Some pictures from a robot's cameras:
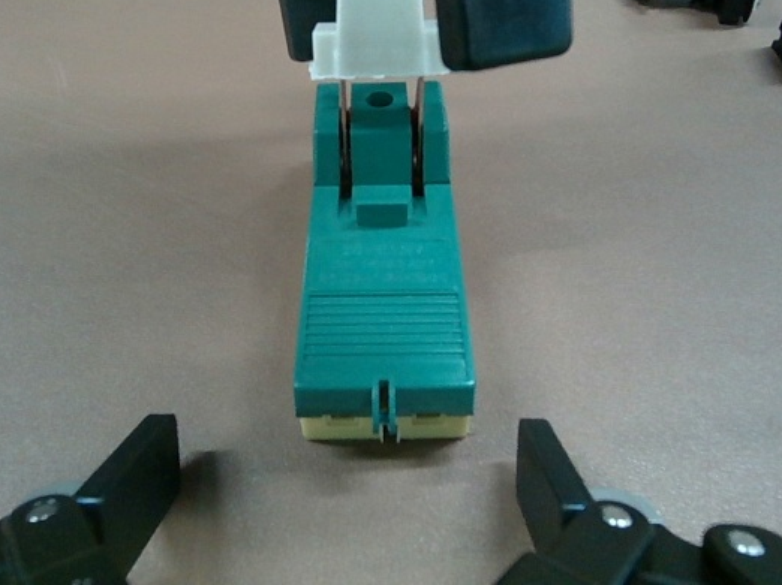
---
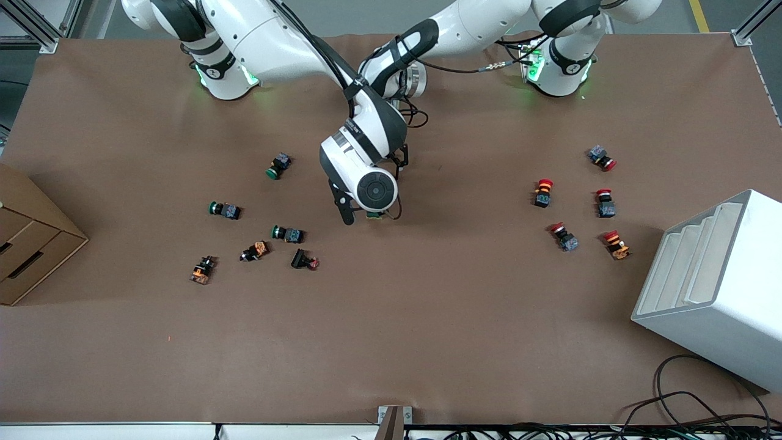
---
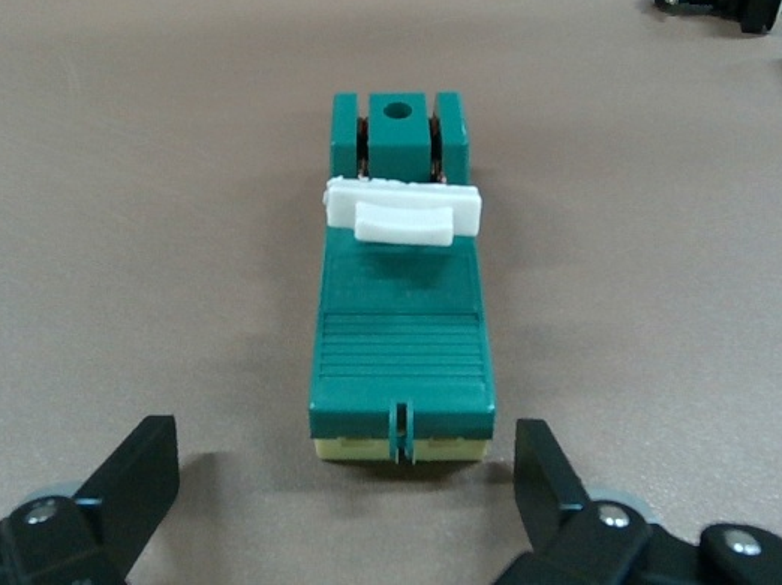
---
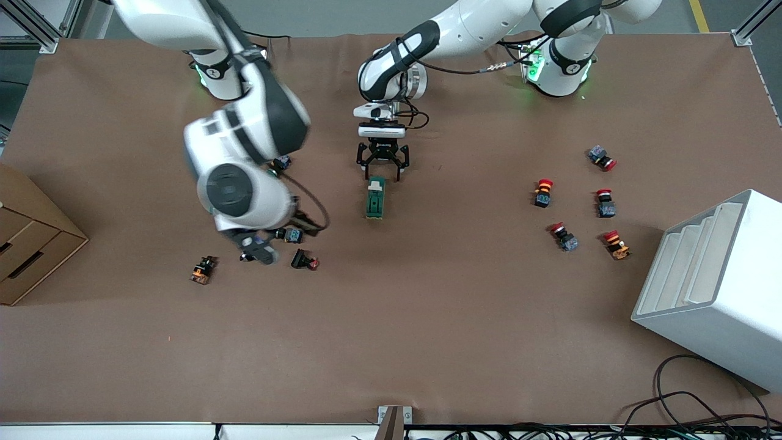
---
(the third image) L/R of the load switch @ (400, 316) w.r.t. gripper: right
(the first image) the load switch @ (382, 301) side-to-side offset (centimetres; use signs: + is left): -1
